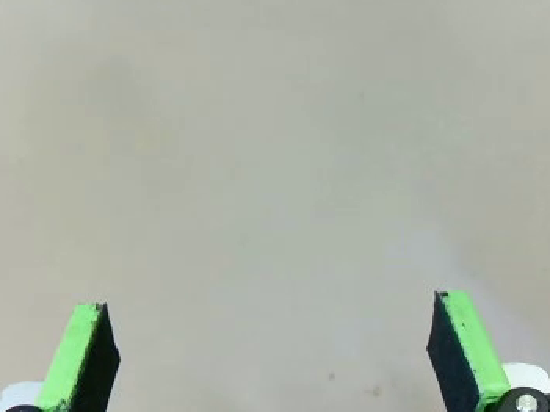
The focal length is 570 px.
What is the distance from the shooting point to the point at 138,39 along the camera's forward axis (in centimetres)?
43.9

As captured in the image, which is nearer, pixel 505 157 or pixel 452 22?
pixel 505 157

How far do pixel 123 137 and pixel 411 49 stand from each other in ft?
0.718

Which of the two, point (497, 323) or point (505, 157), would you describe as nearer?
point (497, 323)

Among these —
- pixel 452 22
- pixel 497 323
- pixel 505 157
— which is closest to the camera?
pixel 497 323

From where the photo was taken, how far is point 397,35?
15.87 inches

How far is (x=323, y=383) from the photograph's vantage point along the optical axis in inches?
12.45

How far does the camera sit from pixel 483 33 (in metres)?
0.393

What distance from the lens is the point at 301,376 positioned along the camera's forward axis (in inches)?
12.60

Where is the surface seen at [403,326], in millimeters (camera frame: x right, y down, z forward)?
(74, 70, 322)

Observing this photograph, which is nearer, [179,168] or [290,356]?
[290,356]

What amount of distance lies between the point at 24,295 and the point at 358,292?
0.730 feet

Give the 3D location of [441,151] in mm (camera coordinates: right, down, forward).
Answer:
(109, -35, 362)

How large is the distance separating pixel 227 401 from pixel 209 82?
22.5cm

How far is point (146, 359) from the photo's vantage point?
1.104 feet

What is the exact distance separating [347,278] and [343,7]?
0.698 feet

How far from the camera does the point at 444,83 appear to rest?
0.381m

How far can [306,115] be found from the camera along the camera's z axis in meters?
0.387

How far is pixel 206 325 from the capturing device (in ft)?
1.115

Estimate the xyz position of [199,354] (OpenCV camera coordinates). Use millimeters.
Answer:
(-44, 89, 333)

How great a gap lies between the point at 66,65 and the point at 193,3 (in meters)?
0.117

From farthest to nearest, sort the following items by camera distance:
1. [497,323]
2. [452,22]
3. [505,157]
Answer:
[452,22]
[505,157]
[497,323]

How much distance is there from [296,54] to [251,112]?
5.8cm
